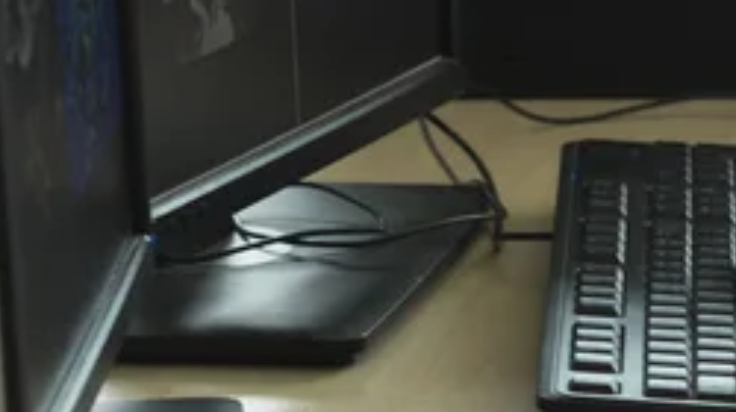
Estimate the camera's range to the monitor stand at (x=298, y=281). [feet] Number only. 5.9
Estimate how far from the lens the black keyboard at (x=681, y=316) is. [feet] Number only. 5.5
